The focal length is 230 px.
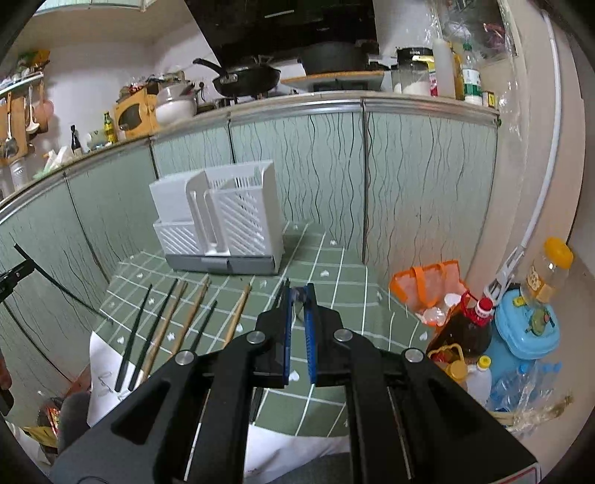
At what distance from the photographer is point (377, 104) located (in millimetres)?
527

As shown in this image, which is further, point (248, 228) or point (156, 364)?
point (248, 228)

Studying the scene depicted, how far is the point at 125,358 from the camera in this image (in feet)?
0.791

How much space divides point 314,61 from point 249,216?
0.766m

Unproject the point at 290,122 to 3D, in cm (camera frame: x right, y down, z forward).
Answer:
(-1.4, -35.5, 64.1)

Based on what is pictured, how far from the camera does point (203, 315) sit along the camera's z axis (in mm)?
326

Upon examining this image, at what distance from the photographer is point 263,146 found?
706 mm

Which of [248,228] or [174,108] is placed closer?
[248,228]

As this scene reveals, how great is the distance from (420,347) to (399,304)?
81 millimetres

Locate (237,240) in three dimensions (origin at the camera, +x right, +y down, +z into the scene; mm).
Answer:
(-96, 4, 376)

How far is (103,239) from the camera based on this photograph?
2.181ft

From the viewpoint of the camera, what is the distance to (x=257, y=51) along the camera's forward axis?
0.933m

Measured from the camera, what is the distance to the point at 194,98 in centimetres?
77.6

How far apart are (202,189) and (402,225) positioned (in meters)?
0.596

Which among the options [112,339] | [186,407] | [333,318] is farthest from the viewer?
[112,339]

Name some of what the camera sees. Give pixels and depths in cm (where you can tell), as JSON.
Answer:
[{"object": "dark bottle", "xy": [469, 328], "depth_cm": 41.0}, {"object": "white slotted utensil holder", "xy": [242, 220], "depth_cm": 35.3}, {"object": "blue container", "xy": [521, 328]}, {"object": "orange bag", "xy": [428, 279], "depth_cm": 60.2}]

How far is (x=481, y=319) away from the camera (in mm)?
390

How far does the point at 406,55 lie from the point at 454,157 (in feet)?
1.699
